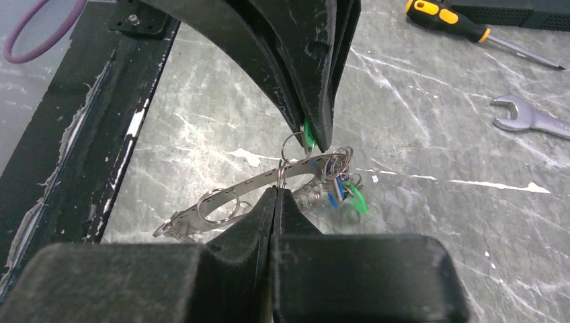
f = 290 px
Q1. To grab the screwdriver at pixel (444, 20), should the operator jog the gripper to the right or left, as seen in the camera image?
A1. Right.

Q2. Turned upside down, would this picture show the silver wrench at pixel (527, 119) on the gripper's right?
A2. No.

